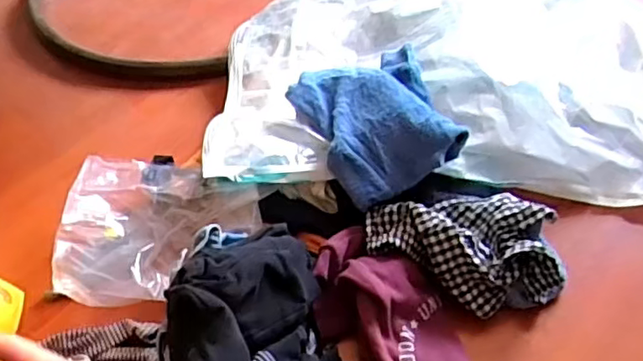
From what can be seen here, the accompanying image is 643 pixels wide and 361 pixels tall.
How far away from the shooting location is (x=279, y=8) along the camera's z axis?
58.04 inches

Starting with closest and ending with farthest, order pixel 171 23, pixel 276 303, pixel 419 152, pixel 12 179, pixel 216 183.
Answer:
1. pixel 276 303
2. pixel 419 152
3. pixel 216 183
4. pixel 12 179
5. pixel 171 23

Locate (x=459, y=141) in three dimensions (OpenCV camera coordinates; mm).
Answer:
(219, -62, 971)

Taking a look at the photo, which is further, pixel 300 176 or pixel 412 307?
pixel 300 176

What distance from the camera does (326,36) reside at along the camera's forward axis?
1.364m

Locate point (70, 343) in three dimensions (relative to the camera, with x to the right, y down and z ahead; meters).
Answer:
(-0.381, 0.247, 0.926)

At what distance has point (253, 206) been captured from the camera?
1009 millimetres

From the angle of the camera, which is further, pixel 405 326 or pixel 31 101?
pixel 31 101

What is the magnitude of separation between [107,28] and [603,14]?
120.6 cm

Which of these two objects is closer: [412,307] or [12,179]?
[412,307]

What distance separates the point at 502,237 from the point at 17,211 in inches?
35.52

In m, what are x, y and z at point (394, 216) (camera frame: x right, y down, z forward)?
(0.114, 0.056, 0.962)

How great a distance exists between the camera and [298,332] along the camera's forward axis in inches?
33.63

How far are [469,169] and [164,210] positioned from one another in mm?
524

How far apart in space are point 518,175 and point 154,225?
24.62 inches

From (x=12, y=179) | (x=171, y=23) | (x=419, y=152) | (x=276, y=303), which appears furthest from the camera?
(x=171, y=23)

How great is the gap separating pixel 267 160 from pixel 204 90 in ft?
1.436

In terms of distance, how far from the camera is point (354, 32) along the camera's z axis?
4.463ft

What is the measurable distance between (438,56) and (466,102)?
119 millimetres

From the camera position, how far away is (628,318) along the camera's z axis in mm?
970

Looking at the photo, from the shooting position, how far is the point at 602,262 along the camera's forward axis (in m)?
1.026

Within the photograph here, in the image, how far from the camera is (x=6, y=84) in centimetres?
148.1

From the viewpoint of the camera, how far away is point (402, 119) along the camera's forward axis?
99.2 cm
